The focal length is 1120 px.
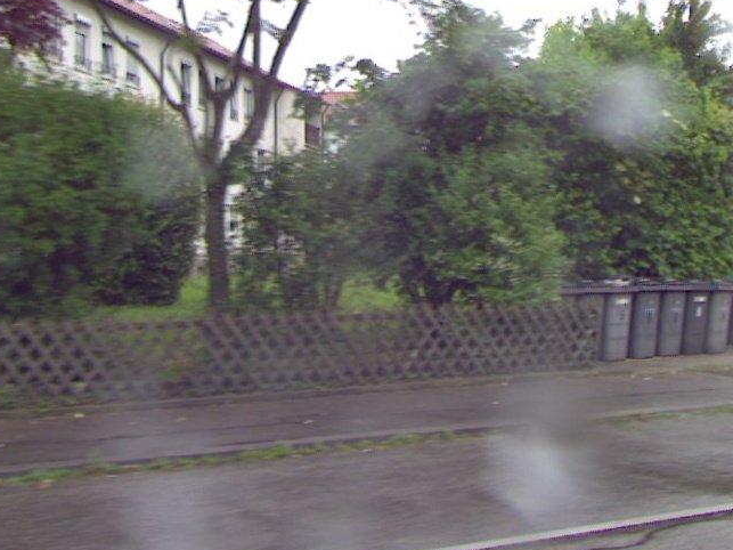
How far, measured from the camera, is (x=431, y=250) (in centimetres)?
1315

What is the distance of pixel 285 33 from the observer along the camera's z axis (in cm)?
1205

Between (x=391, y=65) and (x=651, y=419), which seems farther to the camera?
(x=391, y=65)

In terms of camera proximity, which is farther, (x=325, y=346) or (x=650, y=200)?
(x=650, y=200)

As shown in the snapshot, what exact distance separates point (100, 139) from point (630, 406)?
5608 millimetres

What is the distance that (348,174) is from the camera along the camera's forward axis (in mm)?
12954

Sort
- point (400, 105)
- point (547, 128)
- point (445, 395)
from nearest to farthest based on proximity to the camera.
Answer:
point (445, 395) < point (400, 105) < point (547, 128)

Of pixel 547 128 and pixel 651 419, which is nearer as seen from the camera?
pixel 651 419

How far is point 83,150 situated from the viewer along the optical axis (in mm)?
10314

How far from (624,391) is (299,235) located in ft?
12.1

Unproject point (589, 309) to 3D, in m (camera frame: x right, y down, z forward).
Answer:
(2.65, 0.39, 13.36)

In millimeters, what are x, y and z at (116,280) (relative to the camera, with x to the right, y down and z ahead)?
(-4621, 91, 20814)

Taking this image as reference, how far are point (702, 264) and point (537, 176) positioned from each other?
14.4 feet

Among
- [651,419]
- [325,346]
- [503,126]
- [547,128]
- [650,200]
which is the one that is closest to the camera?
[651,419]

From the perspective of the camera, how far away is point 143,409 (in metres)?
10.2

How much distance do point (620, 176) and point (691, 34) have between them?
19702 millimetres

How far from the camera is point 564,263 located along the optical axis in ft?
49.9

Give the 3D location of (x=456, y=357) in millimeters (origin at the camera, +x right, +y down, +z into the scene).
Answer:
(997, 866, 12461)

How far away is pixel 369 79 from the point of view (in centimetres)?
1543

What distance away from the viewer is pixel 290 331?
1203 cm

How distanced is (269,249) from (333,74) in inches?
188

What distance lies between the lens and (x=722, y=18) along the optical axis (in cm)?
3249

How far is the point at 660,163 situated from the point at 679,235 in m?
1.09
